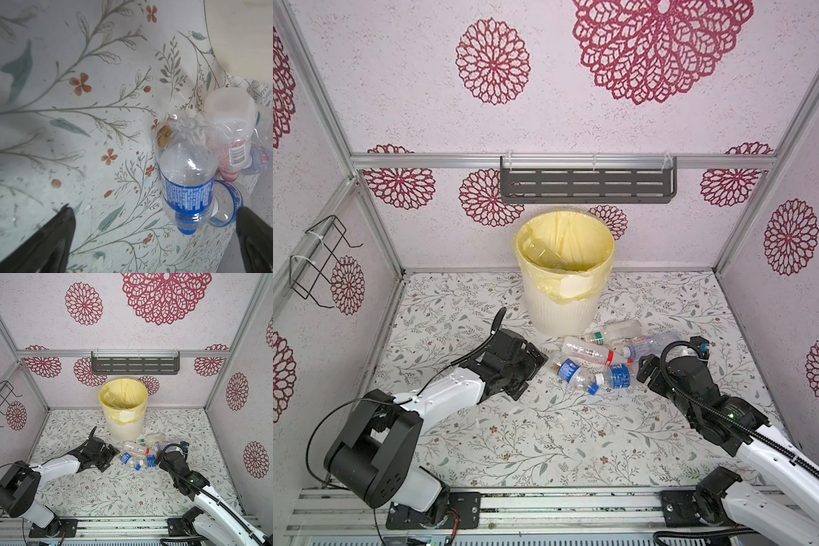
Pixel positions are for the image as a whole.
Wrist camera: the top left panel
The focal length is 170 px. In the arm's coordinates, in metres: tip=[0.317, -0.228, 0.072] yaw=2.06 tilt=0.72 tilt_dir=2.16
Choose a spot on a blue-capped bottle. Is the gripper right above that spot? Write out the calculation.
Blue-capped bottle: at (187, 192)
Going straight down, the gripper lands at: (99, 158)
Error right in the image ≈ 0.059 m
Error up in the image ≈ -0.038 m
Image right, in the arm's axes = (cos(yaw), sin(yaw)) = (cos(2.06), sin(2.06)) = (-0.470, 0.883)
Image up, in the arm's axes = (-sin(yaw), cos(yaw)) = (-0.883, -0.470)
Move = error right * image right + error up * image up = 0.059 * (-0.470, 0.883) + (-0.038) * (-0.883, -0.470) = (0.006, 0.070) m
Target = tip + move = (0.317, -0.228) + (0.006, 0.070) = (0.323, -0.158) m
Distance to move = sqrt(0.006^2 + 0.070^2) = 0.070 m
Lined up (within 0.02 m)? 0.070 >= 0.02, so no
